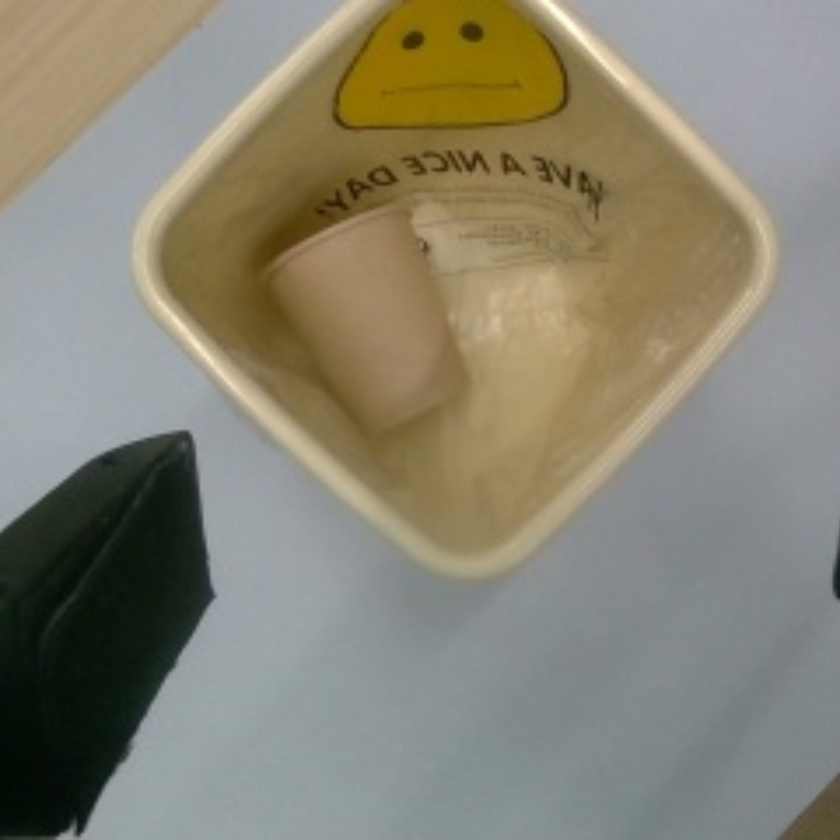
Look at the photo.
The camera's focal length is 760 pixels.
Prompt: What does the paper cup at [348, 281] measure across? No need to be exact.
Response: The span of the paper cup at [348, 281] from edge to edge is 0.06m.

